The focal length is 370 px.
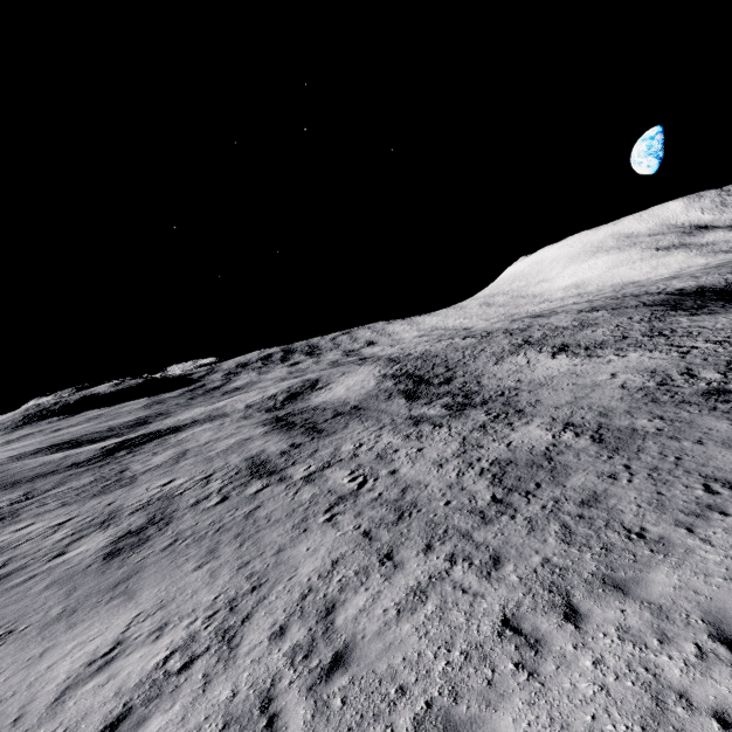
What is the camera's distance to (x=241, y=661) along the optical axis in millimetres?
7345

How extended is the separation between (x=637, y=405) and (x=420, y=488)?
13840 mm

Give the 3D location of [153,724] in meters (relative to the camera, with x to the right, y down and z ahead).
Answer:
(-3.60, 6.09, 6.30)

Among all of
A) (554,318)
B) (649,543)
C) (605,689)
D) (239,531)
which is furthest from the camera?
(554,318)

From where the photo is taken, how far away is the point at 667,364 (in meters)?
29.1

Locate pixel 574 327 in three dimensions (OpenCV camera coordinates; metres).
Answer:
(31.94, -5.68, 57.30)

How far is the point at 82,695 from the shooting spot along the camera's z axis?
24.7ft

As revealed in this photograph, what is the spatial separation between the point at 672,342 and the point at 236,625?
43606mm

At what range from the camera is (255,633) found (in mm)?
8115

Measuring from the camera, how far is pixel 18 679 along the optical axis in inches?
340

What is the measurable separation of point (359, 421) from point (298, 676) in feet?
83.2

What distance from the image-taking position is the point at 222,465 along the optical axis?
86.6 ft

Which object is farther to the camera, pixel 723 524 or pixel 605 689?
pixel 723 524

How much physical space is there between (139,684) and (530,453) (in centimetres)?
1459

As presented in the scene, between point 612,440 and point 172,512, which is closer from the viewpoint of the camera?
point 612,440

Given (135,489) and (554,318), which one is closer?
(135,489)

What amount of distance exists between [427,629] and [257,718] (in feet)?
10.1

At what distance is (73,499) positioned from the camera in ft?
85.9

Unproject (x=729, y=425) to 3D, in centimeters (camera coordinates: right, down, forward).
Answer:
(1419, 234, 1460)

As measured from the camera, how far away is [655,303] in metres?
63.1

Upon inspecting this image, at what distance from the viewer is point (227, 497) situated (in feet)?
63.8

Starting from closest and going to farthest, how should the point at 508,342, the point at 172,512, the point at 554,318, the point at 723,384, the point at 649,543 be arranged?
the point at 649,543
the point at 172,512
the point at 723,384
the point at 508,342
the point at 554,318

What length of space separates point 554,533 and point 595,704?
4.85 m
